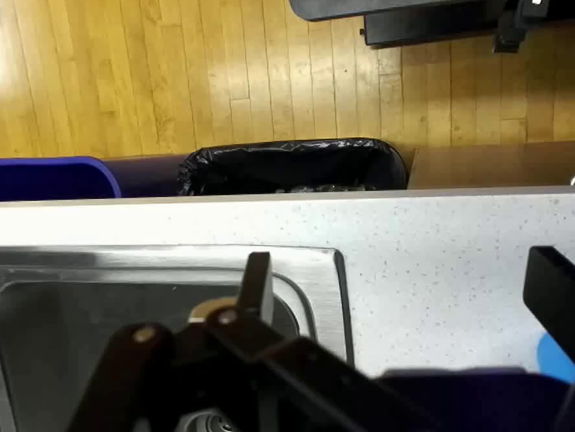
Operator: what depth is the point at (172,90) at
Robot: I'd estimate 1372 mm.
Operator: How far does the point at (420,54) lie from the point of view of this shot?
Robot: It's about 1183 mm away.
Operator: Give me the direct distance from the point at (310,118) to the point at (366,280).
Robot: The distance is about 935 mm.
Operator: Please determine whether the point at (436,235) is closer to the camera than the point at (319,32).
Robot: Yes
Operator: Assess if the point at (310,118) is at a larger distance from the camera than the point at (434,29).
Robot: Yes
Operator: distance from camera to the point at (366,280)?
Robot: Somewhere near 408 mm.
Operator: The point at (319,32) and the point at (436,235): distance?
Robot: Roughly 978 mm.
